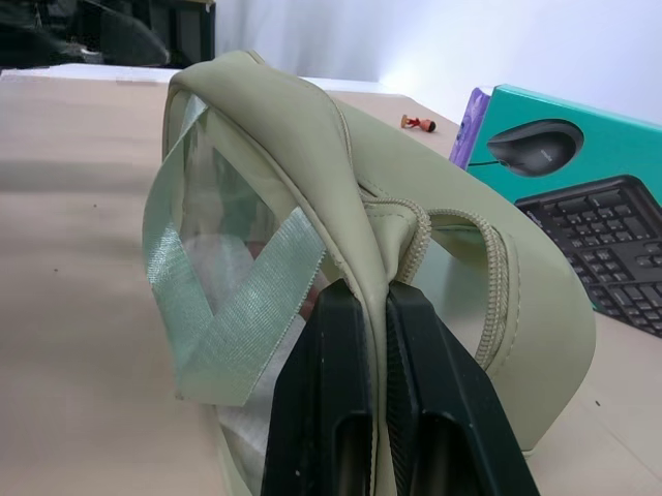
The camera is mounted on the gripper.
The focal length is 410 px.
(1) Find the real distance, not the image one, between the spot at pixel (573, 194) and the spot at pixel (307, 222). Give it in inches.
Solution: around 12.3 inches
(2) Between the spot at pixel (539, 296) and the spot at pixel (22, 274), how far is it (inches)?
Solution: around 12.5 inches
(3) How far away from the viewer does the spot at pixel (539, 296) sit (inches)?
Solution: around 3.8 inches
